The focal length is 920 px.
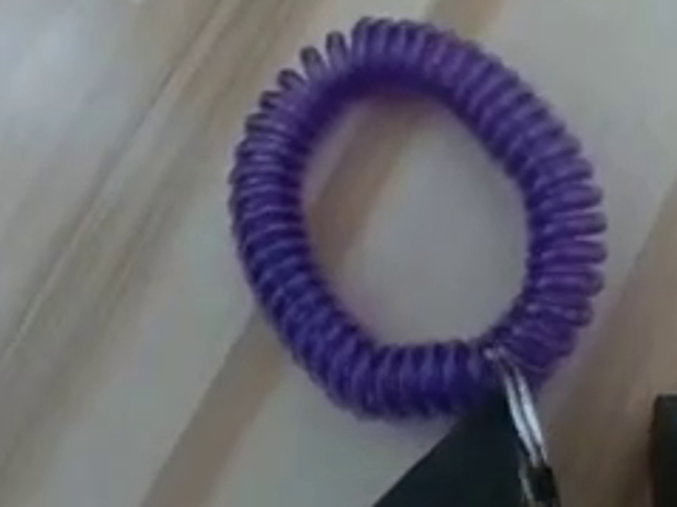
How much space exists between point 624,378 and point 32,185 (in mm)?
92

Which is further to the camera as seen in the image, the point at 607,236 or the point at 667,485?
the point at 607,236

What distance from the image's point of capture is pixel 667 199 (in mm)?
112

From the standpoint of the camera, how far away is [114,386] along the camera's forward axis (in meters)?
0.133

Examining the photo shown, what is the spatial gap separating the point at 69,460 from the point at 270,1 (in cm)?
7.1

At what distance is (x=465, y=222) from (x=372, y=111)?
0.021 metres

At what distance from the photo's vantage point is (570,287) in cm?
10.6

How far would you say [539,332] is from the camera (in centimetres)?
10.5

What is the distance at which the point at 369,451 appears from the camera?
4.62 inches

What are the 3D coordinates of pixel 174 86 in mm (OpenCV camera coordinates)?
(-23, -25, 143)

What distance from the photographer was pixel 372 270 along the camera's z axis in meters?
0.124

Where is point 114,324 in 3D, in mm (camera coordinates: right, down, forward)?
(-30, 10, 136)

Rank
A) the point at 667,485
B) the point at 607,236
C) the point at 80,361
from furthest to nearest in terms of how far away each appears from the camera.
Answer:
the point at 80,361 > the point at 607,236 > the point at 667,485

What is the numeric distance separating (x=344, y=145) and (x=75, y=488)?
0.059 m

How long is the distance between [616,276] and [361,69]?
0.043m

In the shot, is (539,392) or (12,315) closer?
(539,392)

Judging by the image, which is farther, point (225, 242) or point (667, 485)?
point (225, 242)

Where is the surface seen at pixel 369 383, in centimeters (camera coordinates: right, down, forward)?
(0.4, 1.5, 11.0)

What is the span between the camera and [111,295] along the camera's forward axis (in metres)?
0.137

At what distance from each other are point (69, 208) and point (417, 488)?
3.29 inches

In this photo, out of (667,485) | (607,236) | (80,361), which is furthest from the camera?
(80,361)

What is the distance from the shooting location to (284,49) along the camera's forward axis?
13.8 cm

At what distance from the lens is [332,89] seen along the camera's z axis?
0.409 feet
